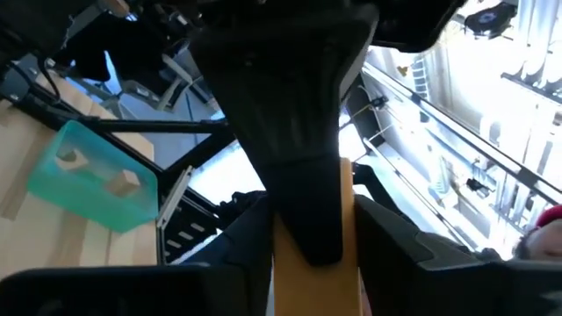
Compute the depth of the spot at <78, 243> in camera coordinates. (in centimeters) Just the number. 41.5
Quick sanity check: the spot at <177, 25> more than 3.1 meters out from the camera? No.
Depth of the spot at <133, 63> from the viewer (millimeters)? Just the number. 1892
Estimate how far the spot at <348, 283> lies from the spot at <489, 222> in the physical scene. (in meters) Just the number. 4.889
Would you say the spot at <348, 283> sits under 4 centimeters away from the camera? No.
